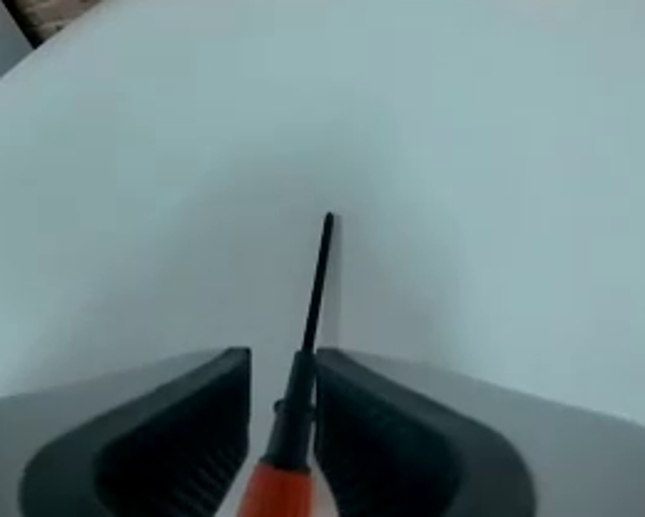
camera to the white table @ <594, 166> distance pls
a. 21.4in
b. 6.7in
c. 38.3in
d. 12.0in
b

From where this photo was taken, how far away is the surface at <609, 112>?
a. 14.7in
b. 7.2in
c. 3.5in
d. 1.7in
b

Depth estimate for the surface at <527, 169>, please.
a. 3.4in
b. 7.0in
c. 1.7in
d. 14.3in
b

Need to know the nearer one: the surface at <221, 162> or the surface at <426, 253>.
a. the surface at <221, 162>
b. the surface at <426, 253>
b

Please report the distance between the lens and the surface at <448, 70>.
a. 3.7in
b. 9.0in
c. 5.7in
b

